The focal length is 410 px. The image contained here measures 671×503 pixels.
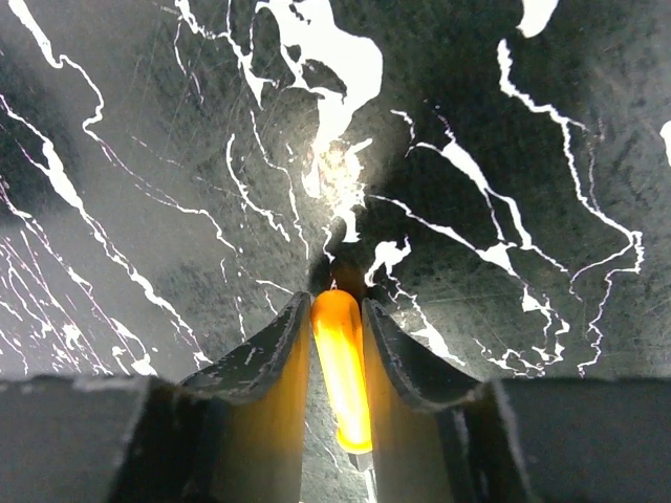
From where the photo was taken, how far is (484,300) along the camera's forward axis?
0.14 meters

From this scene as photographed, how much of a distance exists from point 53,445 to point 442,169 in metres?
0.11

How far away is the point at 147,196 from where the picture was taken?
157mm

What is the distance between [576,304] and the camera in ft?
0.41

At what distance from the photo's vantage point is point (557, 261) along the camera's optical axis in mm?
121

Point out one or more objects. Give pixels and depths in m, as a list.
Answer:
- screwdriver (342, 363): 0.150 m
- black marbled table (157, 157): 0.146 m

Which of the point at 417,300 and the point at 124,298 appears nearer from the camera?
the point at 417,300

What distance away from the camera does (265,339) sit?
107mm

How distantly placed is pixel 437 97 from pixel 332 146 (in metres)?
0.03

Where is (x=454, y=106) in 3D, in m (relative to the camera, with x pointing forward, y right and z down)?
(0.108, 0.030, -0.040)

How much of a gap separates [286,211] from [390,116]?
48 mm

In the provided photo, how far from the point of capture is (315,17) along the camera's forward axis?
10.7 centimetres

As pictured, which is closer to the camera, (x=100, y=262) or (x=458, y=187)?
(x=458, y=187)

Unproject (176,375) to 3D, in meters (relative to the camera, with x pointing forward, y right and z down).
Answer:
(0.214, -0.085, 0.063)

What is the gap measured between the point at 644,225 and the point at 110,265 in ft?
0.66

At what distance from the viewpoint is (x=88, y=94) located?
0.14 meters

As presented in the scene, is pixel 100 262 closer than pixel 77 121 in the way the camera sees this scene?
No

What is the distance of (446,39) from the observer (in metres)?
0.10
